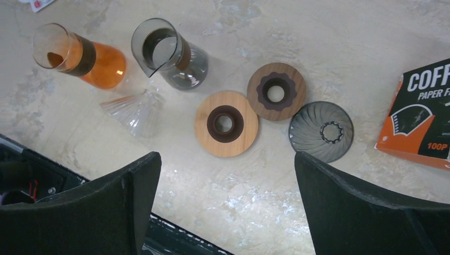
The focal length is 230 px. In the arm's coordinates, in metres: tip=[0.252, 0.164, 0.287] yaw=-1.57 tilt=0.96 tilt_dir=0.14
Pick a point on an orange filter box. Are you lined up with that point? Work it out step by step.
Orange filter box: pixel (414, 135)
Where the gripper would land, going straight down: (258, 147)
Error right in the image ≈ 0.215 m
Error up in the image ≈ 0.017 m
Image right, in the arm's axes = (cos(yaw), sin(yaw)) = (cos(-1.57), sin(-1.57)) = (0.001, -1.000)
Image up, in the arm's axes = (-sin(yaw), cos(yaw)) = (1.000, 0.001)
Move = error right × image right + error up × image up = 0.215 × (0.001, -1.000) + 0.017 × (1.000, 0.001) = (0.017, -0.215) m
Goal = tip + move = (0.252, 0.164) + (0.017, -0.215) = (0.269, -0.051) m
Distance to move = √(0.017² + (-0.215)²) = 0.216 m
Lined up (within 0.02 m)? 0.216 ≥ 0.02, so no
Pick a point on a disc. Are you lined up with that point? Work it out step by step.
Disc: pixel (225, 143)
Where the gripper would land, going straight down: (258, 147)
Error right in the image ≈ -0.059 m
Error up in the image ≈ 0.008 m
Image right, in the arm's axes = (cos(yaw), sin(yaw)) = (cos(-1.57), sin(-1.57)) = (0.001, -1.000)
Image up, in the arm's axes = (-sin(yaw), cos(yaw)) = (1.000, 0.001)
Move = error right × image right + error up × image up = -0.059 × (0.001, -1.000) + 0.008 × (1.000, 0.001) = (0.008, 0.059) m
Goal = tip + move = (0.252, 0.164) + (0.008, 0.059) = (0.260, 0.223) m
Distance to move = √(0.008² + 0.059²) = 0.060 m
Lined up (within 0.02 m)? 0.060 ≥ 0.02, so no
